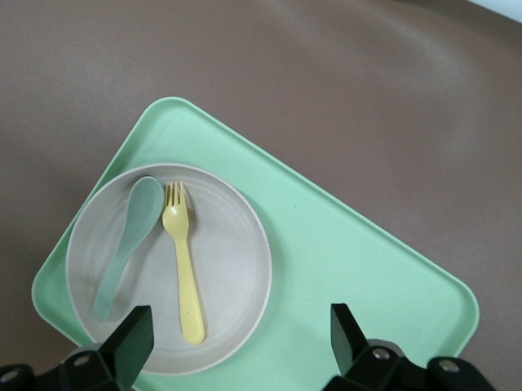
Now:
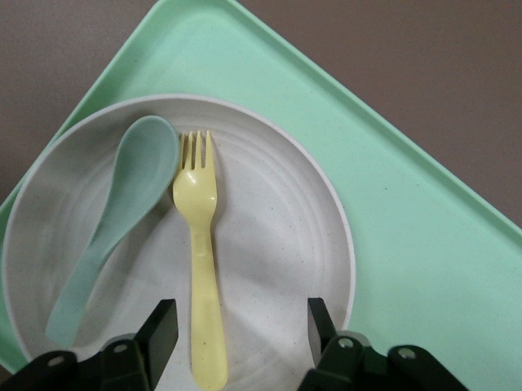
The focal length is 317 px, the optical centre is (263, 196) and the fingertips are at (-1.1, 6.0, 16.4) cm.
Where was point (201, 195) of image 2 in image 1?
[179, 221]
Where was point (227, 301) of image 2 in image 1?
[200, 286]
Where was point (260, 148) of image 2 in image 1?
[213, 189]
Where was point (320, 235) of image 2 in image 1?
[254, 240]
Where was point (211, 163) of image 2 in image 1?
[184, 201]
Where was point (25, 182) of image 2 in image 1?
[76, 221]
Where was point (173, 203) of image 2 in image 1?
[163, 227]
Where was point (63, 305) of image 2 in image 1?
[101, 295]
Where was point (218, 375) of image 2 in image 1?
[198, 333]
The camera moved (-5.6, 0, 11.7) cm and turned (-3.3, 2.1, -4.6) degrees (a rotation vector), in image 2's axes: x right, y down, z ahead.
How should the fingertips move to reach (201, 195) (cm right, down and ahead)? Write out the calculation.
Match in image 1: (179, 221)
Lens distortion: small
With the camera's turn undone = (179, 221) rotated by (3.3, -2.1, 4.6) degrees = (166, 196)
Disparity in x = 166 - 201 = -35 px
Pixels from centre = 166 - 263 = -97 px
Depth = (focal length * move right - pixels from centre * move ahead) / disparity = (317 * (-5.6) - (-97) * 11.7) / (-35) = (-1775.2 - (-1134.9)) / (-35) = -640.3 / (-35) = 18.3 cm
Right of the camera = (x - centre x) * depth / focal length = (201 - 263) * 18.3 / 317 = -3.6 cm
Down from the camera = (y - centre y) * depth / focal length = (195 - 196) * 18.3 / 317 = -0.1 cm
From the fingertips = (right, down, depth) - fingertips = (-3.6, -0.1, 18.3) - (-1.1, 6.0, 16.4) = (-2.5, -6.1, 1.9) cm
Between the fingers? no
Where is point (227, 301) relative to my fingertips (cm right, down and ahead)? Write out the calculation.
Match in image 1: (200, 286)
Lens distortion: small
With the camera's turn undone = (200, 286) rotated by (3.3, -2.1, 4.6) degrees = (183, 262)
Disparity in x = 183 - 227 = -44 px
Pixels from centre = 183 - 263 = -80 px
Depth = (focal length * move right - pixels from centre * move ahead) / disparity = (317 * (-5.6) - (-80) * 11.7) / (-44) = (-1775.2 - (-936)) / (-44) = -839.2 / (-44) = 19.1 cm
Right of the camera = (x - centre x) * depth / focal length = (227 - 263) * 19.1 / 317 = -2.2 cm
Down from the camera = (y - centre y) * depth / focal length = (301 - 196) * 19.1 / 317 = 6.3 cm
From the fingertips = (right, down, depth) - fingertips = (-2.2, 6.3, 19.1) - (-1.1, 6.0, 16.4) = (-1.1, 0.3, 2.7) cm
Between the fingers? no
